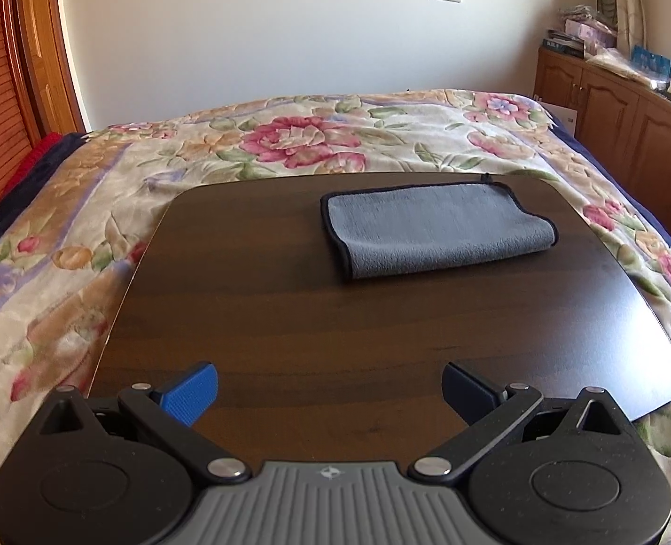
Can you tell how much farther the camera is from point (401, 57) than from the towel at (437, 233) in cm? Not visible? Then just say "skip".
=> 101.4 cm
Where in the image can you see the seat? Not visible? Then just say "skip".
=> skip
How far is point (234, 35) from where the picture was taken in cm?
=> 129.1 cm
